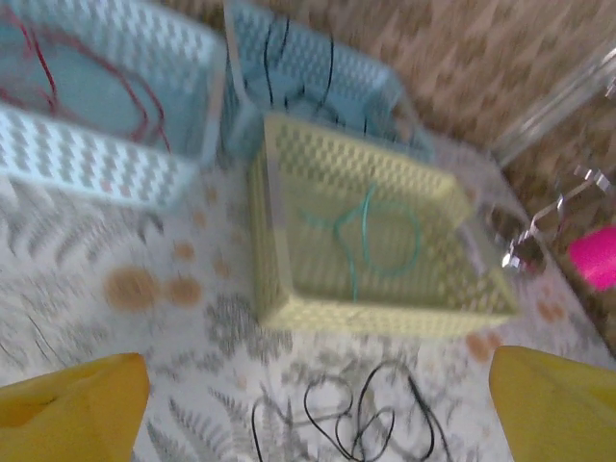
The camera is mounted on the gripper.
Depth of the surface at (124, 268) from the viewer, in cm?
30.7 cm.
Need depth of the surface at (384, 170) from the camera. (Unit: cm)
47.8 cm.
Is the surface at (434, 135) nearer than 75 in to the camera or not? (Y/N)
Y.
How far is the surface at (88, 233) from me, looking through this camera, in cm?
30.8 cm.
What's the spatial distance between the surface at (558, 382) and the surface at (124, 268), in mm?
310 mm.
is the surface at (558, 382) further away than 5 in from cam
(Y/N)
N.
